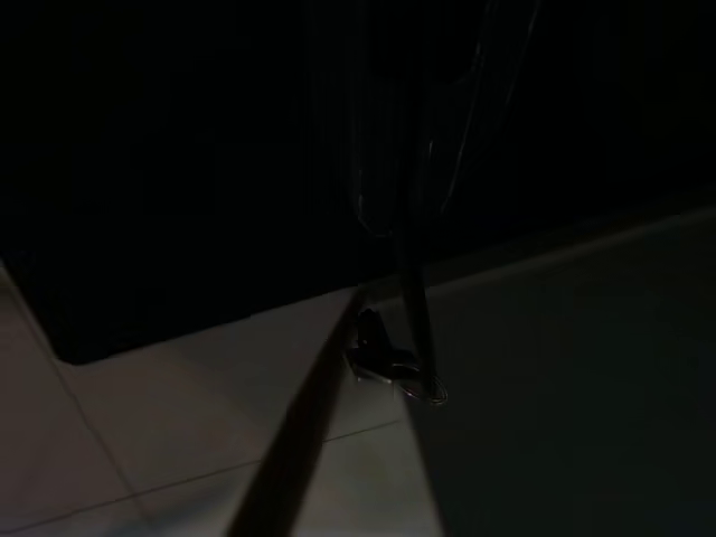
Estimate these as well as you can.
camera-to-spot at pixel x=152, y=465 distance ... 85.5 cm
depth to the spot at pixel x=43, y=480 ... 86.3 cm
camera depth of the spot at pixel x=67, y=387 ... 78.4 cm
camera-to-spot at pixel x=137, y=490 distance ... 87.8 cm
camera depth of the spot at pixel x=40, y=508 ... 89.2 cm
